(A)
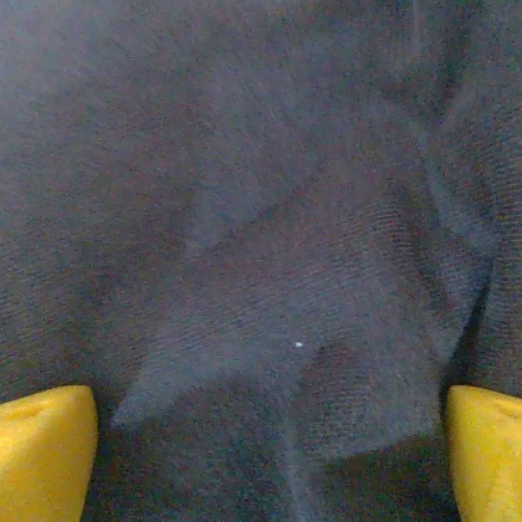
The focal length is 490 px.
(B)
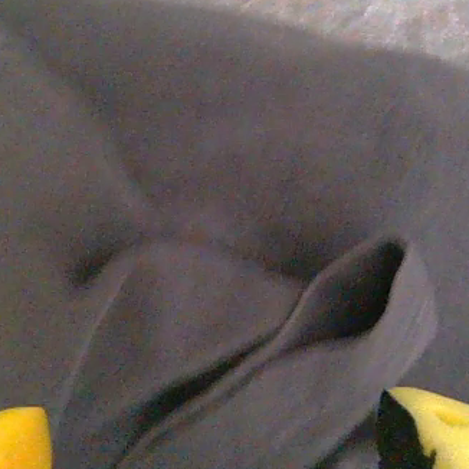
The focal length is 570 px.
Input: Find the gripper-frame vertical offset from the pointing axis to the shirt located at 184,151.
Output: 0.4 inches up
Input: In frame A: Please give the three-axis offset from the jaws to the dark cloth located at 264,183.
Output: 0.1 inches left, 1.4 inches up, 1.2 inches forward
